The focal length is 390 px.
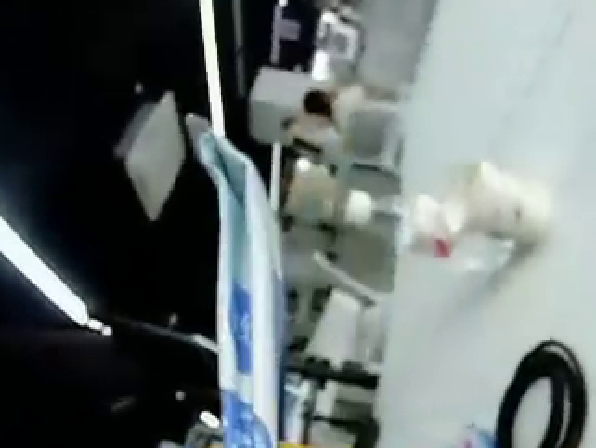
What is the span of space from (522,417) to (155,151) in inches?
138.91

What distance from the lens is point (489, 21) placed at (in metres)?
0.504

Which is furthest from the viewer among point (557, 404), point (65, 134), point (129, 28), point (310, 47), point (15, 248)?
point (310, 47)

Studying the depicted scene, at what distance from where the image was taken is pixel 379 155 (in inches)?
104.03

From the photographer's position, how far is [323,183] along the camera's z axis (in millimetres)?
4717

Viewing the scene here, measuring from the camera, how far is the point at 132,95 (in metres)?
3.059

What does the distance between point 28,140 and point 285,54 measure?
2383mm

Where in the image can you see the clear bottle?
(474,216)

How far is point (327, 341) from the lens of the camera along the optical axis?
2204 mm

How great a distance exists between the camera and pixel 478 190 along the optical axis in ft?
1.029

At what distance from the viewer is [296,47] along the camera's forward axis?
341.4cm

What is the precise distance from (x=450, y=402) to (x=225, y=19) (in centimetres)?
500.1

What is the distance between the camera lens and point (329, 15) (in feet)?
10.790

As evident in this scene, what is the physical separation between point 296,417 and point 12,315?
2.529m

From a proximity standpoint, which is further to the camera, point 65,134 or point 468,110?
point 65,134

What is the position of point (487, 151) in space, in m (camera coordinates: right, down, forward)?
(0.256, -0.102, 0.484)

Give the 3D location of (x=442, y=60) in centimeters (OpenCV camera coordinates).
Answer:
(32.3, -36.1, 77.7)
